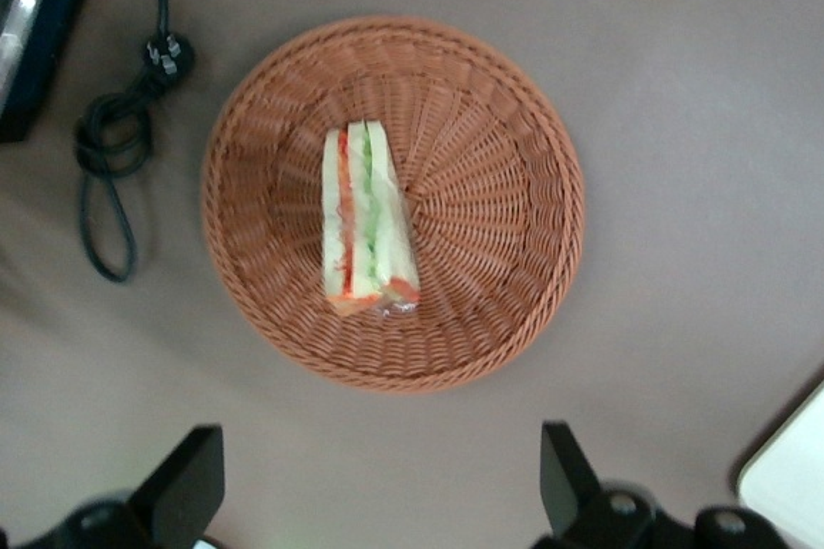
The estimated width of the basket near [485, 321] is 11.6 inches.
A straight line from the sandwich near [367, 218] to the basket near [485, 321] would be 5.5 inches long.
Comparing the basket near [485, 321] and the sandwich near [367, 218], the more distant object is the basket.
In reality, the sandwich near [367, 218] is 2.5 inches wide.
